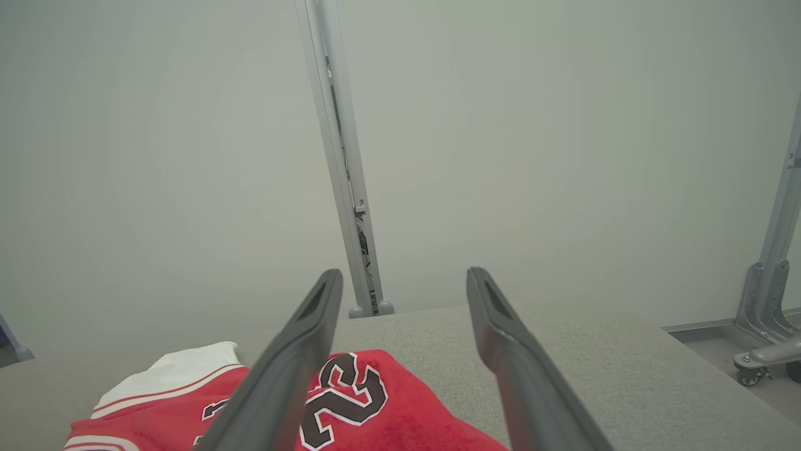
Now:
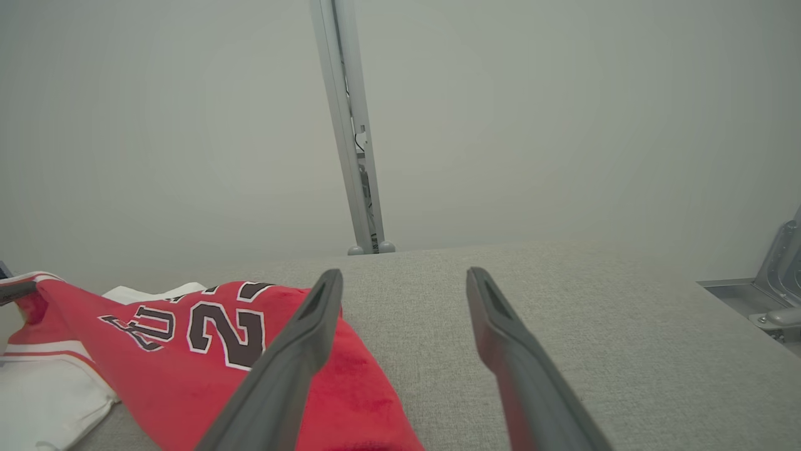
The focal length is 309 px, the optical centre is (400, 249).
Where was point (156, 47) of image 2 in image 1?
[179, 138]
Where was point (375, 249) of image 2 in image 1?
[375, 309]
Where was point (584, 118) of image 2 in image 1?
[555, 184]
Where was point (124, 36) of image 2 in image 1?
[150, 129]
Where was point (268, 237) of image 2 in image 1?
[273, 301]
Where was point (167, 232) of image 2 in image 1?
[175, 299]
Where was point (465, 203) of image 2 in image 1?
[456, 262]
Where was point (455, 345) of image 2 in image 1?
[453, 401]
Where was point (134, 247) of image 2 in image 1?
[142, 314]
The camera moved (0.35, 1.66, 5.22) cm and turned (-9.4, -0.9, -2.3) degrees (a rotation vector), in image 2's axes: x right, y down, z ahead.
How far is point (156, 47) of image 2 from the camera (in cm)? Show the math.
Match in image 1: (179, 138)
Lens distortion: too large to triangulate
Estimated depth ≈ 54.3 cm
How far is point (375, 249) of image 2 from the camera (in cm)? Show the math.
Match in image 1: (375, 309)
Lens distortion: small
Corrected for the turn = (375, 309) rotated by (9.4, 0.9, 2.3) degrees = (379, 257)
Shift in y = 257 - 249 = 8 px, too small to triangulate
Estimated depth ≈ 74.5 cm
